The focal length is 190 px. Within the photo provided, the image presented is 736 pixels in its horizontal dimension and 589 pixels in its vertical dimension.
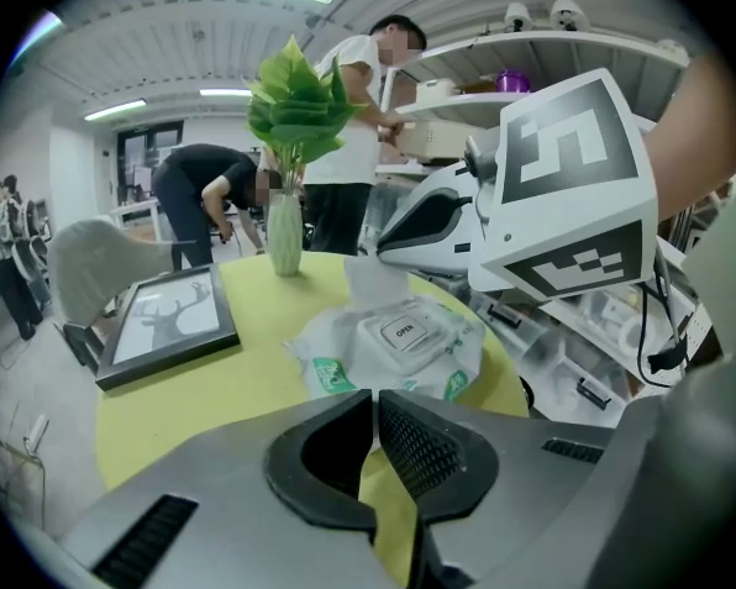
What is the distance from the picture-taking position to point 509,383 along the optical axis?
0.561ft

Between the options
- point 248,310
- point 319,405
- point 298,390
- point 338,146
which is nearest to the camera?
point 319,405

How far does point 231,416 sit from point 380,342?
5.23 inches

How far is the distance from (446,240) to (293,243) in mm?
236

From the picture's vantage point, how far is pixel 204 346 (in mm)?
141

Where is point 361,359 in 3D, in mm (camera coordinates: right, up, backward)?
(-5, -50, -138)

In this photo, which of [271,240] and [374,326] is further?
[271,240]

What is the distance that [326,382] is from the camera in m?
0.119

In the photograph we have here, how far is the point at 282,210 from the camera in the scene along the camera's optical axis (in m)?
0.250

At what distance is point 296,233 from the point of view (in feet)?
0.909

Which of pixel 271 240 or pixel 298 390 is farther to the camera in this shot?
pixel 271 240

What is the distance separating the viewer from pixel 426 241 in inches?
5.53

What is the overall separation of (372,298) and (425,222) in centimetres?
8.9

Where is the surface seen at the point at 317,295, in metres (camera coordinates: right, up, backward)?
(-0.075, -0.002, -0.272)

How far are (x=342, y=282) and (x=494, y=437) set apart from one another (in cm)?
29.9

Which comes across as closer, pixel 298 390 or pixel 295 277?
pixel 298 390

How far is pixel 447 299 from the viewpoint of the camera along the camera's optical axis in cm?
32.6

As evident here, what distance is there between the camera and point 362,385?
0.120 m

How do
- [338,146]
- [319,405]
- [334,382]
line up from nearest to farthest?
1. [319,405]
2. [334,382]
3. [338,146]

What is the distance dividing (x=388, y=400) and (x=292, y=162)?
305mm

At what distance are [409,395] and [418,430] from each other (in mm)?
31

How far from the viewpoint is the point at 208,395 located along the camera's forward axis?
11.3cm

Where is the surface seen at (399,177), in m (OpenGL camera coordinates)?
(0.234, 0.879, -1.251)
